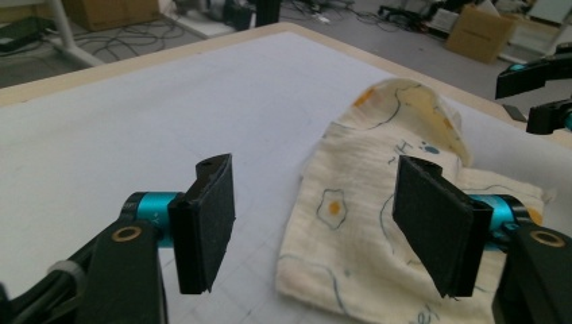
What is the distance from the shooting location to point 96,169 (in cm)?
22.3

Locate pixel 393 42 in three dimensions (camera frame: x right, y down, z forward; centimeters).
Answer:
(96.2, -107.5, 262.3)

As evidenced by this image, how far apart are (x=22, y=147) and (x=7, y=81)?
1.646 meters

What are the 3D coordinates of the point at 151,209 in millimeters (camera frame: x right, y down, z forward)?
(-35, 12, 76)

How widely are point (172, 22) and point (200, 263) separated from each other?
2528mm

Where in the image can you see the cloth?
[378,135]

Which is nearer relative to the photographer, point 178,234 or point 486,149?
point 178,234

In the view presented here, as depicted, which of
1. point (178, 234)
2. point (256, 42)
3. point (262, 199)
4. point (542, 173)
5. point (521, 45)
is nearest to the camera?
point (178, 234)

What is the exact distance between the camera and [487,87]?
2172mm

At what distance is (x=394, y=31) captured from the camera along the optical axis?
289.0 cm

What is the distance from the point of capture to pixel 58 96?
0.934 ft

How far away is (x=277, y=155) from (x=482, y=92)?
2.360 meters

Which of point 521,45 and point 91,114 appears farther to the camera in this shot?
point 521,45

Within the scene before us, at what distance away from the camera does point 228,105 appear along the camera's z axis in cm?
31.4

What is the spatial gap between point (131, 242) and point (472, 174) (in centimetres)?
28.4

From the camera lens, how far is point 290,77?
38.6 centimetres

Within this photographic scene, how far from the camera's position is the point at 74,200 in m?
0.200

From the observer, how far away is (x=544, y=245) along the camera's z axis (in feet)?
0.202
